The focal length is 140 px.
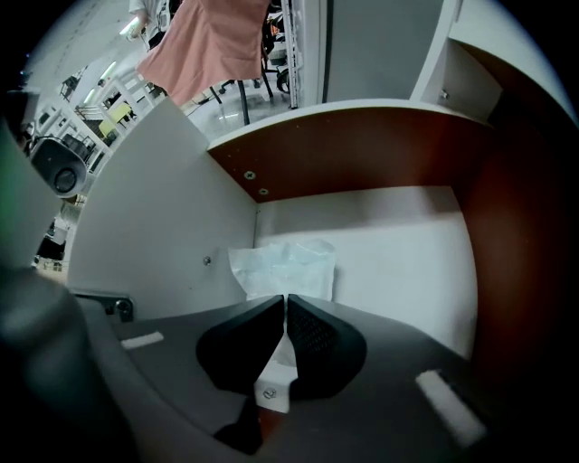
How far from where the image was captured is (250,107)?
796 millimetres

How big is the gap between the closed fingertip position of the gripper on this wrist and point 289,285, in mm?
15

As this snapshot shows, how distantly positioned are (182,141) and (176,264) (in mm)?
90

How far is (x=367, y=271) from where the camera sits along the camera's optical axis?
0.12 metres

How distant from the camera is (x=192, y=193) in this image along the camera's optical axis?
0.09 metres

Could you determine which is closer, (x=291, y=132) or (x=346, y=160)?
(x=291, y=132)

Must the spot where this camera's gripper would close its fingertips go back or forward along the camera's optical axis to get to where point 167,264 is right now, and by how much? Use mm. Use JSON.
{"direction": "back", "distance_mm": 38}

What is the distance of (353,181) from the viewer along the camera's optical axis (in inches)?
5.18

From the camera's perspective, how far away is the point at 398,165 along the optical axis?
4.08 inches

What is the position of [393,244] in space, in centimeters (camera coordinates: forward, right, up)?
(11.5, 10.4, -1.6)

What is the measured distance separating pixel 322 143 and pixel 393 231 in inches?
4.27

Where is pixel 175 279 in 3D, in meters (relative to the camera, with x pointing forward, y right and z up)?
(0.072, -0.075, -0.034)

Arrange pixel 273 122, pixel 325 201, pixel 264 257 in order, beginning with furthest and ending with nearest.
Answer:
pixel 325 201
pixel 264 257
pixel 273 122

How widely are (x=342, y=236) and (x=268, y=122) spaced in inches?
4.68

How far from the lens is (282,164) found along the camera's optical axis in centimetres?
11.6

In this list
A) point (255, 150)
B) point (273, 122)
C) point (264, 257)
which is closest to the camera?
point (273, 122)

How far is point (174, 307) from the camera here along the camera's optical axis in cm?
6.6

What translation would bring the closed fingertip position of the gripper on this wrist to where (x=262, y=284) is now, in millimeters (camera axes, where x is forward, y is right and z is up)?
(17, -18, -1)

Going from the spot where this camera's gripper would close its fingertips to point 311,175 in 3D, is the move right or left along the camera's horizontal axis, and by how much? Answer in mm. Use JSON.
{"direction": "right", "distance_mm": 30}

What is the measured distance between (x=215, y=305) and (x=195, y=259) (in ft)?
0.14

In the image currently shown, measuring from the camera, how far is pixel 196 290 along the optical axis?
0.281 ft

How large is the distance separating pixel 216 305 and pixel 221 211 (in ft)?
0.28

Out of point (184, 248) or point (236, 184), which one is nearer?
point (184, 248)

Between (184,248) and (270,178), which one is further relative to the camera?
(270,178)

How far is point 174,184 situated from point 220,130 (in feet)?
3.09

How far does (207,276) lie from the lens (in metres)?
0.10

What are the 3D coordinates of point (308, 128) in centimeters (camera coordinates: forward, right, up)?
(8.3, 1.4, 7.0)
